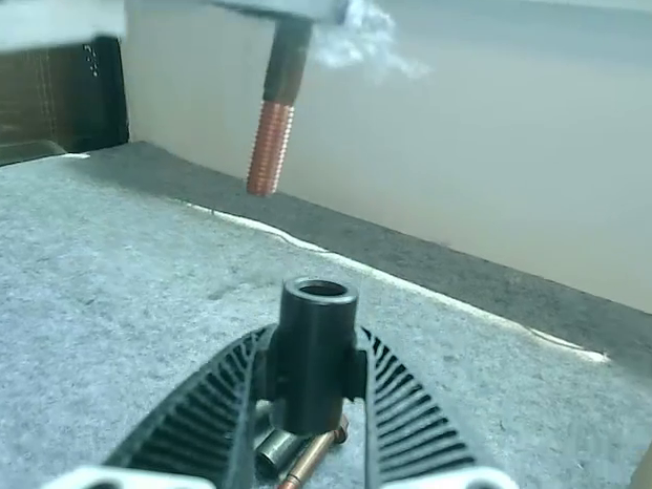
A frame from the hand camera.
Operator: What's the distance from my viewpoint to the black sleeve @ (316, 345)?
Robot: 10.7 cm.
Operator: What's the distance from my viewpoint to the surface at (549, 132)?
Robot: 41.9 cm.
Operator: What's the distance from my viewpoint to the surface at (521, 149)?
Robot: 43.8 cm.
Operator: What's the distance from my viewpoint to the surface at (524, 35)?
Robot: 40.5 cm.
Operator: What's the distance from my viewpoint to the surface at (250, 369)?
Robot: 10.2 cm.
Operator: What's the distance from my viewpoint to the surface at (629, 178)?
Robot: 39.6 cm.
